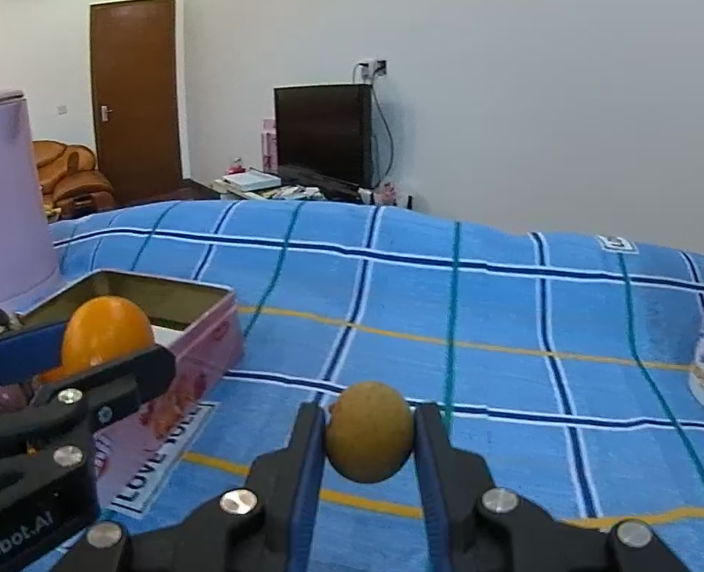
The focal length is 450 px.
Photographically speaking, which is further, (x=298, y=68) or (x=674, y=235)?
(x=298, y=68)

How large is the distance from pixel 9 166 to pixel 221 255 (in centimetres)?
25.4

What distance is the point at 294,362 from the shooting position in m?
0.302

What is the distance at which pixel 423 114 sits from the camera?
1.664 metres

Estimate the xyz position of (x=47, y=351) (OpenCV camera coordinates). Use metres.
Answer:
(-0.117, 0.024, 0.142)

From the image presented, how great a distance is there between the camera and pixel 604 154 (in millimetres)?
1121

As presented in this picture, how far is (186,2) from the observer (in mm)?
3554

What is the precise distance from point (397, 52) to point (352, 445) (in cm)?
187.8

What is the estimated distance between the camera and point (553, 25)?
111.3 centimetres

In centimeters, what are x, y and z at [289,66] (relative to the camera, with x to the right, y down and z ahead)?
(-36.3, -126.4, 235.1)

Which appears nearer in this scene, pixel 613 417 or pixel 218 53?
pixel 613 417

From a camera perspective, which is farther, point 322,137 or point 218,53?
point 218,53

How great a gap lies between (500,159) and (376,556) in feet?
4.818

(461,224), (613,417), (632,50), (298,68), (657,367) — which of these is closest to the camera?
(613,417)

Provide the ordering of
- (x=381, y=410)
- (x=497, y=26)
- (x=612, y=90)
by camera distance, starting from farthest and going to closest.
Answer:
1. (x=497, y=26)
2. (x=612, y=90)
3. (x=381, y=410)

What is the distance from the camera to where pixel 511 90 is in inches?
51.92

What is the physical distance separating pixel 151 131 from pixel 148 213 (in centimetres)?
424.8

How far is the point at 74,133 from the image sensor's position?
3.521m

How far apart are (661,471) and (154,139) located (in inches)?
186.08

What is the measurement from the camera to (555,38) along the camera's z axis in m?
1.124

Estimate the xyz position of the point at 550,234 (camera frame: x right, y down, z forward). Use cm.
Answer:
(18.1, -4.9, 37.9)

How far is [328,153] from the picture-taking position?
1.996 metres

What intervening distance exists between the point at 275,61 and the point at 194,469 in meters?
2.694
